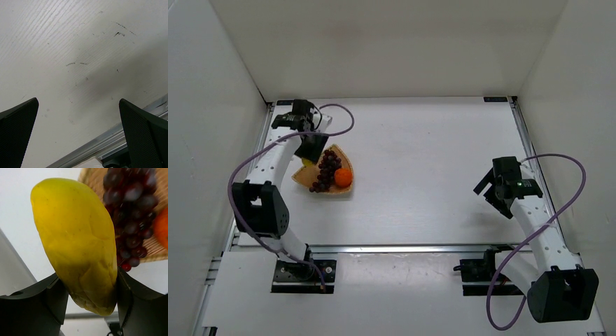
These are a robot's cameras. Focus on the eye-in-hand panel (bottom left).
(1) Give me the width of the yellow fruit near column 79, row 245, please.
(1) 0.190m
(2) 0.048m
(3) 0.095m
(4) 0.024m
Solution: 2
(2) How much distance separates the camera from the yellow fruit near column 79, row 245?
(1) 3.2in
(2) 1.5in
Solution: 1
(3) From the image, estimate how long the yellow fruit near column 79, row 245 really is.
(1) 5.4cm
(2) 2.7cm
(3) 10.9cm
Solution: 3
